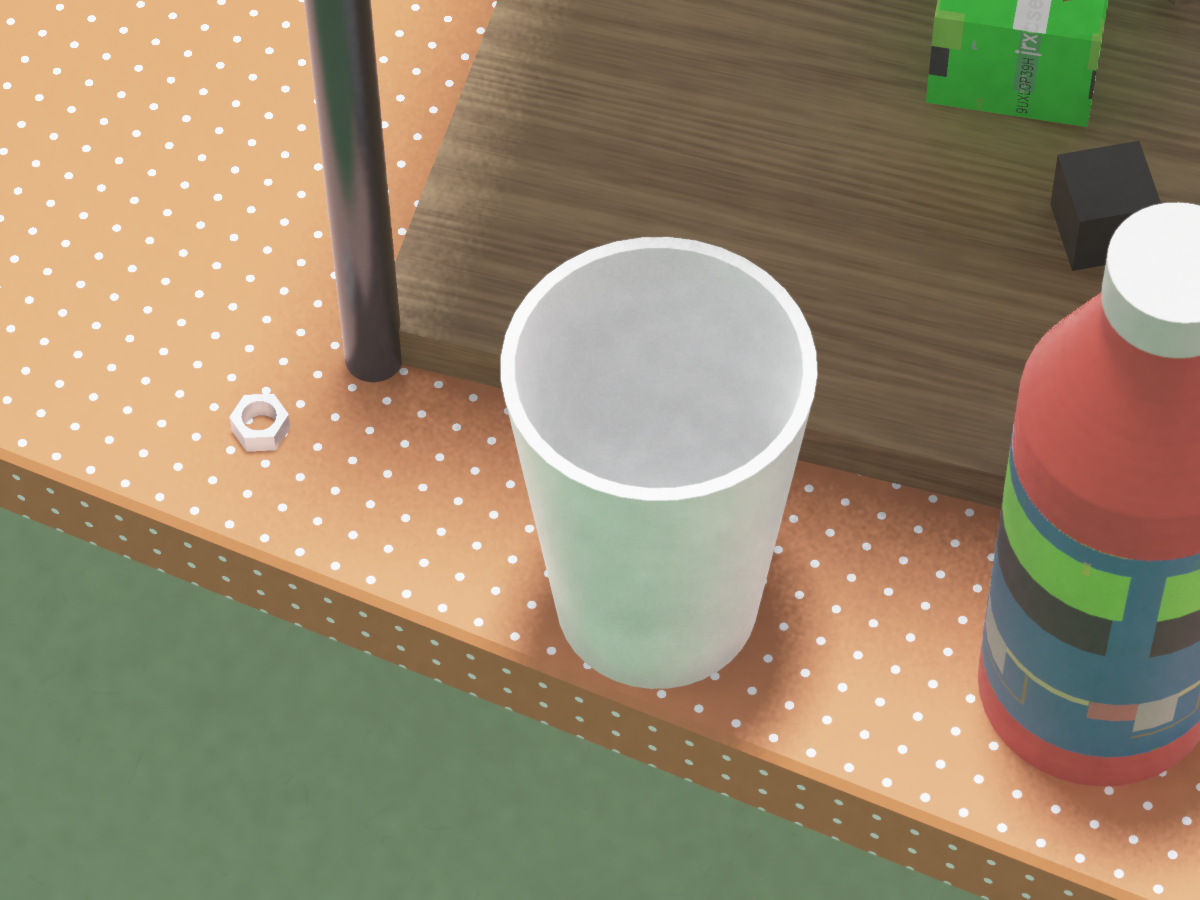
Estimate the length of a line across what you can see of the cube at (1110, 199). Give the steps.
True span ≈ 2.7 cm
Edge pixels: (1055, 218), (1154, 186)
Span in the image = sqrt((1154 - 1055)^2 + (218 - 186)^2) = 104 px
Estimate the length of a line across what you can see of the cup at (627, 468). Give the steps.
True span ≈ 6.8 cm
Edge pixels: (528, 493), (805, 425)
Span in the image = sqrt((805 - 528)^2 + (493 - 425)^2) = 285 px
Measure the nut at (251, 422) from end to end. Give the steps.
True span ≈ 1.4 cm
Edge pixels: (231, 424), (288, 421)
Span in the image = sqrt((288 - 231)^2 + (424 - 421)^2) = 57 px
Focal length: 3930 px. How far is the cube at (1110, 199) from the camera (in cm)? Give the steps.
Distance = focal length * true span / span in the image = 3930 * 2.7 / 104 = 102.0 cm
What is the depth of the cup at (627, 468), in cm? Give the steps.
Distance = focal length * true span / span in the image = 3930 * 6.8 / 285 = 93.8 cm
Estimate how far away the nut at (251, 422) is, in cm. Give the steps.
Distance = focal length * true span / span in the image = 3930 * 1.4 / 57 = 96.5 cm
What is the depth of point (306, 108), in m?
1.05
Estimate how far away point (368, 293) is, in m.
0.97
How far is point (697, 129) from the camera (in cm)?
102.5
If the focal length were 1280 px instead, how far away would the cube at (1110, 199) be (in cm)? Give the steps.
Distance = focal length * true span / span in the image = 1280 * 2.7 / 104 = 33.2 cm
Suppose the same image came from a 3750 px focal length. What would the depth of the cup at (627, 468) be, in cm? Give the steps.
Distance = focal length * true span / span in the image = 3750 * 6.8 / 285 = 89.5 cm
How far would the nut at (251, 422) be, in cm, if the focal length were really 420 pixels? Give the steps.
Distance = focal length * true span / span in the image = 420 * 1.4 / 57 = 10.3 cm
